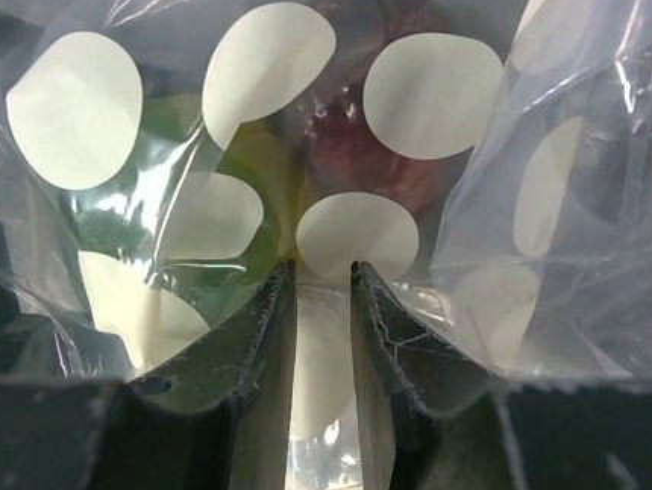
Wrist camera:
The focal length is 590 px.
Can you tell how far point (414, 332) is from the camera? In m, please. 0.099
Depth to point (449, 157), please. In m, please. 0.151
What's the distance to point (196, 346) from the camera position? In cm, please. 9.4
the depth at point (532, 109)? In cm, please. 14.3
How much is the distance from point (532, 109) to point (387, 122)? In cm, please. 3.6
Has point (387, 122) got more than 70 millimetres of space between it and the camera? Yes.
